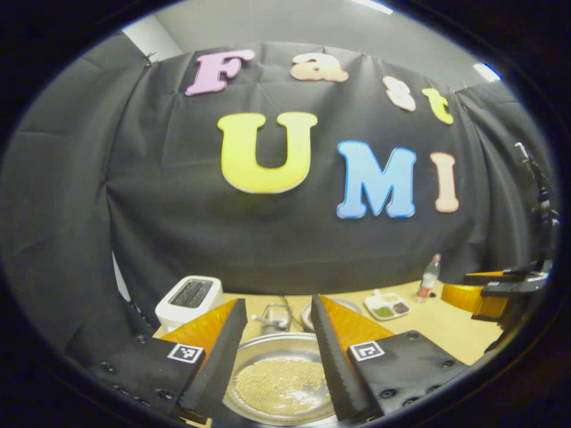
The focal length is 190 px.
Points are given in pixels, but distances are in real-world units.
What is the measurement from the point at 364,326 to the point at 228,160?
64.3cm

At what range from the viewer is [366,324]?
0.092 m

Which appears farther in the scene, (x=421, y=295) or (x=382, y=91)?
(x=382, y=91)

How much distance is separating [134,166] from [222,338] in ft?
2.646

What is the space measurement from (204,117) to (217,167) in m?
0.249

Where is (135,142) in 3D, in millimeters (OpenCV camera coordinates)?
(-615, -348, 552)

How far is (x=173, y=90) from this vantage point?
1.829 feet

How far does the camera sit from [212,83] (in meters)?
0.582

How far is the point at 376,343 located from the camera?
0.209ft

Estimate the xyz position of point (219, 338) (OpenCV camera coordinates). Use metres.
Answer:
(-0.035, 0.078, 0.078)

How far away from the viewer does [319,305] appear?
128 mm

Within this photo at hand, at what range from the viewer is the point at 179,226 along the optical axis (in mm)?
626

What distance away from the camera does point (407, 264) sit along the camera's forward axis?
2.369 feet

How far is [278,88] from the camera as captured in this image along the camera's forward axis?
604 mm

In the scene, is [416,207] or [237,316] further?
[416,207]

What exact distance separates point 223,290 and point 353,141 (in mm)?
845

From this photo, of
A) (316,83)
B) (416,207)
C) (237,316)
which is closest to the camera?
(237,316)

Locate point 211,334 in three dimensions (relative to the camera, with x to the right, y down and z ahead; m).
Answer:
(-0.041, 0.078, 0.081)

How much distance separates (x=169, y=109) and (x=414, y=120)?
3.572 ft

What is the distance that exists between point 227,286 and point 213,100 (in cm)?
85.8

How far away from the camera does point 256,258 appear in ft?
2.220

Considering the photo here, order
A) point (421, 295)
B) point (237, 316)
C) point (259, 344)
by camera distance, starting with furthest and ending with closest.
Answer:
point (421, 295), point (259, 344), point (237, 316)
